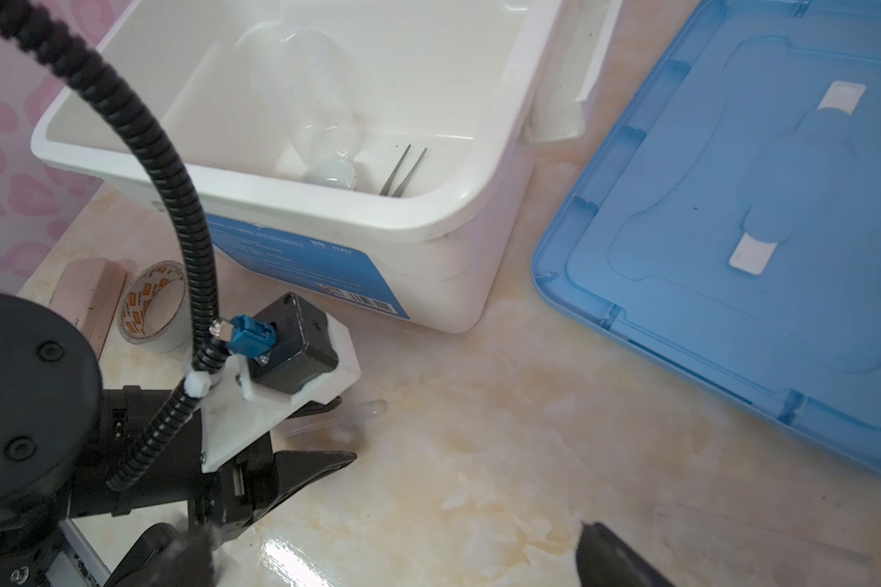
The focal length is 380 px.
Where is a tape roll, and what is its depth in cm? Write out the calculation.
Location: (153, 309)
Edges: (150, 265), (156, 352)
Apparent size = √((156 - 150)² + (352 - 265)²) = 87 px
Physical size ≈ 9.6 cm
Depth = focal length · physical size / apparent size = 380 · 9.6 / 87 = 41.9 cm
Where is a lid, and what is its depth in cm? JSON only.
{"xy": [736, 246], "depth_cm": 25.6}
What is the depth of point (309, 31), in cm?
34.3
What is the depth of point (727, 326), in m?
0.24
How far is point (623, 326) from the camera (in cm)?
25.9
